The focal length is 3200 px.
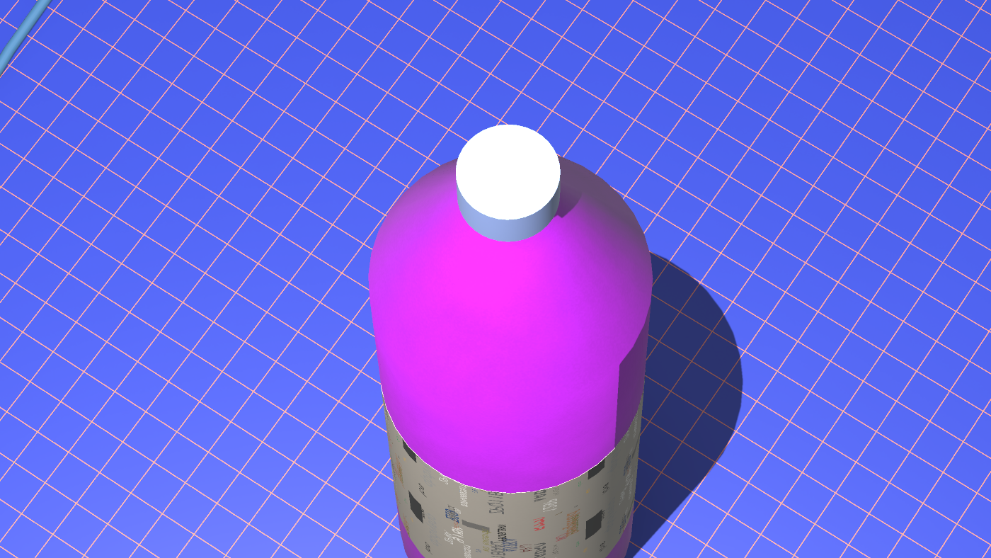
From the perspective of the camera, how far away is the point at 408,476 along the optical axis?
1084mm

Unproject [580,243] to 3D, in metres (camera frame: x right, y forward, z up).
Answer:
(0.025, 0.948, 0.010)

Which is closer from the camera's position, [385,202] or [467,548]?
[467,548]

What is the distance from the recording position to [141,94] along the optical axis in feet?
4.176

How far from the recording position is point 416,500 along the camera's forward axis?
3.605 ft

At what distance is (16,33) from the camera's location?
1279 millimetres

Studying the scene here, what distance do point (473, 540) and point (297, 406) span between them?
0.484 ft

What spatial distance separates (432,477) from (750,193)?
0.251 meters

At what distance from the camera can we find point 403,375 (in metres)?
0.986

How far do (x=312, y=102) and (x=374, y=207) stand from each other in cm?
5.2

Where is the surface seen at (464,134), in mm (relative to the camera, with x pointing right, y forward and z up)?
(-12, 1264, 57)

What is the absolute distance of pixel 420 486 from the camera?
1079mm

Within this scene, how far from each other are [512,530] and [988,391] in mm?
234

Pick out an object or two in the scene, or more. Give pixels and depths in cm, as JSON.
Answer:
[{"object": "bottle", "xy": [512, 354], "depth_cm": 95.7}]

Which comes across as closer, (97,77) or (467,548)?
(467,548)

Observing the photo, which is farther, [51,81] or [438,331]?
[51,81]

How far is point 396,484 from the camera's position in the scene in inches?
44.35

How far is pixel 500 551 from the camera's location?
3.616 ft
